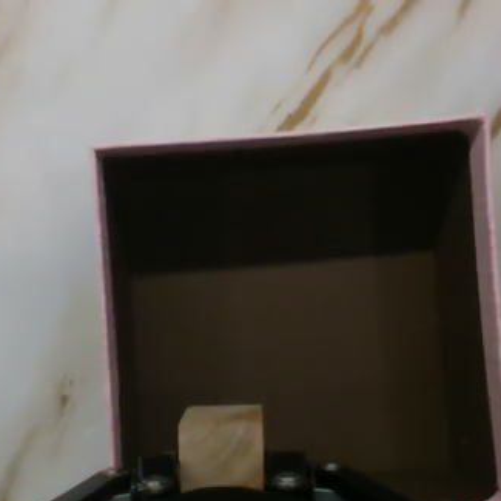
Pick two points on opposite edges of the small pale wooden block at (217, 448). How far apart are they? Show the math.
Real size ≈ 1.7 cm
Endpoints: (179, 449), (262, 447)
Size in pixels = sqrt((262 - 179)^2 + (449 - 447)^2) = 83 px
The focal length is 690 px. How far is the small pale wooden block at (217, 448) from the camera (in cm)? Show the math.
Distance = focal length * real size / size in pixels = 690 * 1.7 / 83 = 14.1 cm
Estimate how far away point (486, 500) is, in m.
0.26
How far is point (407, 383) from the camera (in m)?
0.32
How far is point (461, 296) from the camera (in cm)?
28.5
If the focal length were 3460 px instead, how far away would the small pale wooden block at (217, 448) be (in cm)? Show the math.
Distance = focal length * real size / size in pixels = 3460 * 1.7 / 83 = 70.9 cm
